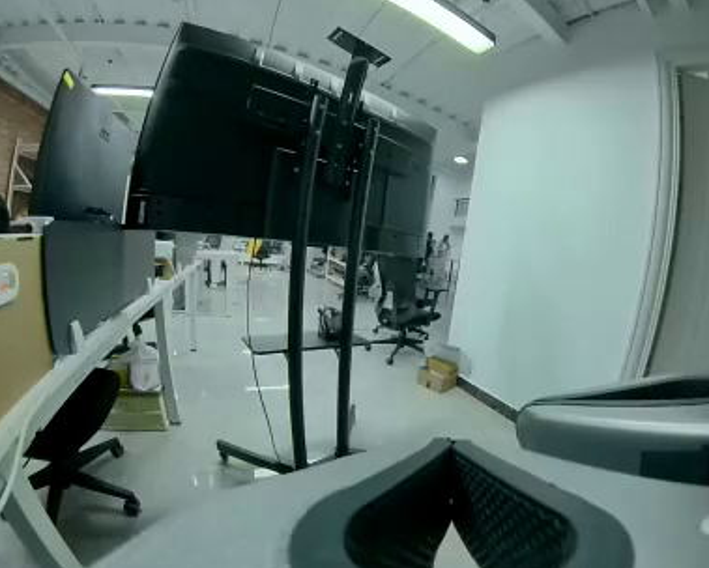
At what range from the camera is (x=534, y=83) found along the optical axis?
1508 mm

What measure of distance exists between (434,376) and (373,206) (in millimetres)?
1415

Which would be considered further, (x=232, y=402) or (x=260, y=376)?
(x=260, y=376)

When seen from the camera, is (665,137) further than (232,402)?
No

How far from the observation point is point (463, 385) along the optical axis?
78.50 inches

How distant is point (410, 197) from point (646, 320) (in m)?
1.27

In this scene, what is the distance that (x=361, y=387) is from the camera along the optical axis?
2028mm

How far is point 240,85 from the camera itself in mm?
866

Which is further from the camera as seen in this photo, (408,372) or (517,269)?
(408,372)

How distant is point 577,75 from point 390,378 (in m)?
2.57

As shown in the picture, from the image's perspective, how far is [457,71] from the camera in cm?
224.8

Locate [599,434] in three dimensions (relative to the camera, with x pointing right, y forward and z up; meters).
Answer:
(0.069, 0.055, -0.045)

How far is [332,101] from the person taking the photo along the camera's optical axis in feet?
3.20

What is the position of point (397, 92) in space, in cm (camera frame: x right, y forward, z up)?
(36.1, 287.2, 215.7)

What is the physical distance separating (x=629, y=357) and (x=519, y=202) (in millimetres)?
1181

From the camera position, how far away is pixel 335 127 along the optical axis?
96.9 centimetres

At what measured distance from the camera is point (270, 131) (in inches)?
35.41

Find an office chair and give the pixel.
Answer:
[75,432]
